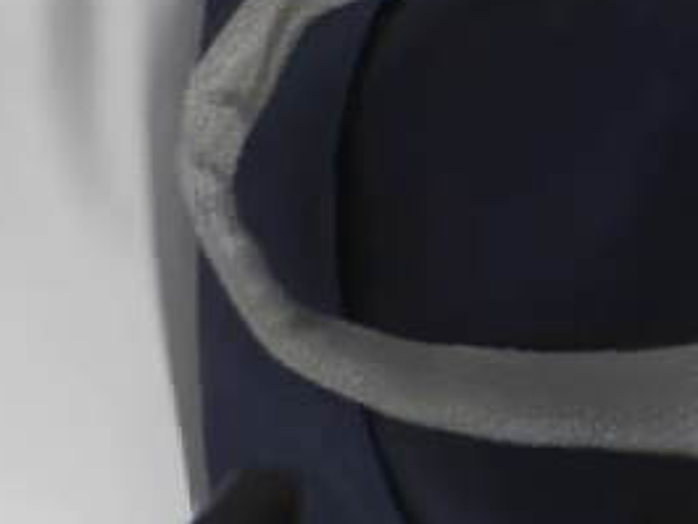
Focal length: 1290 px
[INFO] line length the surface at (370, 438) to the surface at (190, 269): 118 millimeters
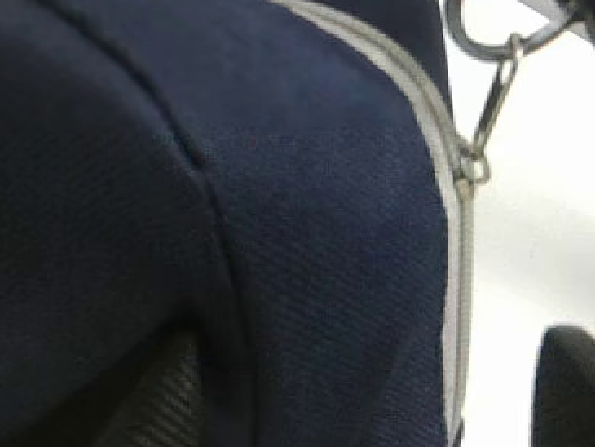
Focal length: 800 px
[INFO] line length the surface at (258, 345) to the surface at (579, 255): 389 millimeters
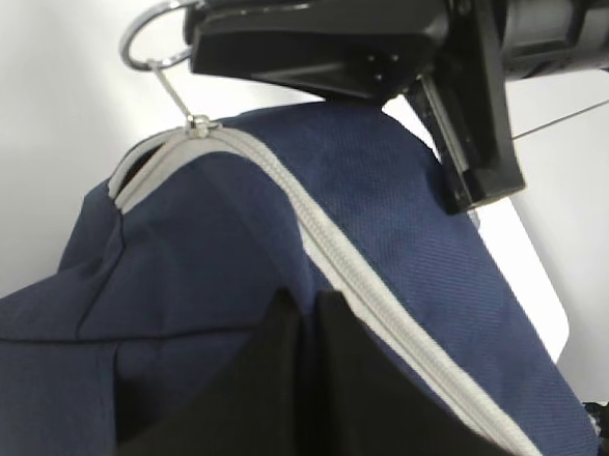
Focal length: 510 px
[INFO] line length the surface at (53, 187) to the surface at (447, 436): 305 millimeters
